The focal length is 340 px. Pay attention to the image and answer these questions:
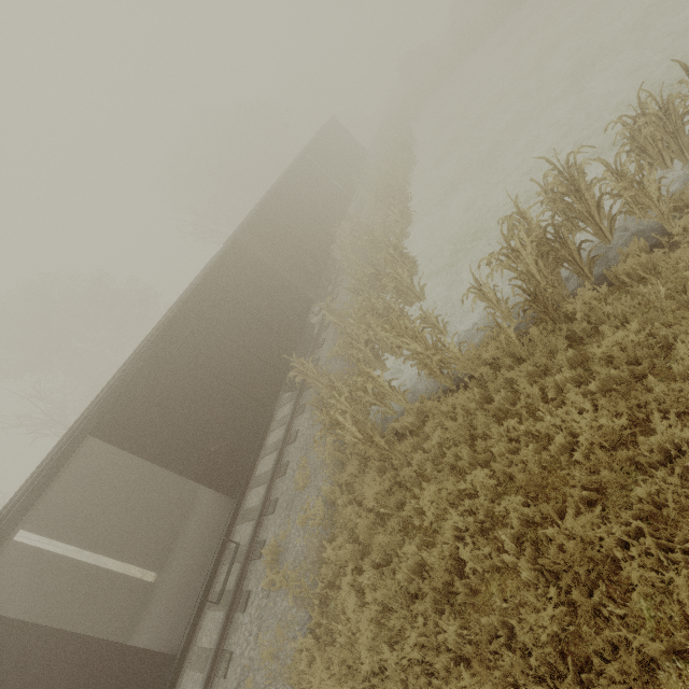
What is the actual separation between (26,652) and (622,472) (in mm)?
8598

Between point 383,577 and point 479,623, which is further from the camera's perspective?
point 383,577

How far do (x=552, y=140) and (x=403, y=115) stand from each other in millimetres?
21014

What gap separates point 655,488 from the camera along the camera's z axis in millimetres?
3662

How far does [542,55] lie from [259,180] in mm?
29126

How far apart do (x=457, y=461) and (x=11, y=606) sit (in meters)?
9.81

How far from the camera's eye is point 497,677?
373cm

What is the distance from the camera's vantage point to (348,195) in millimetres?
20672

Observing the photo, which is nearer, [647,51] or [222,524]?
[222,524]

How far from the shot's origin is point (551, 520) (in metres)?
4.44

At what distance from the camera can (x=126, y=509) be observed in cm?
938

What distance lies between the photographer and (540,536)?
458 cm

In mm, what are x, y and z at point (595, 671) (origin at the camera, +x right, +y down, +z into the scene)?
(2507, 3258, 3436)

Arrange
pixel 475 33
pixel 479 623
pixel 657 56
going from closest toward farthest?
1. pixel 479 623
2. pixel 657 56
3. pixel 475 33

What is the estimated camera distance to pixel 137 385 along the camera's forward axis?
308 inches

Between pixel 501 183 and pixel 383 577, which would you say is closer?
pixel 383 577

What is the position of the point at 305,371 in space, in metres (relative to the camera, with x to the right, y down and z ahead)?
(-1.17, 0.82, 10.26)

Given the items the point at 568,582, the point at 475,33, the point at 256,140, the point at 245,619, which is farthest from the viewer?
the point at 256,140

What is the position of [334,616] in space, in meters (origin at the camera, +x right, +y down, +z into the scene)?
(-0.19, 5.03, 6.38)

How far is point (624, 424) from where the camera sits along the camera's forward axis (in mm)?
4207
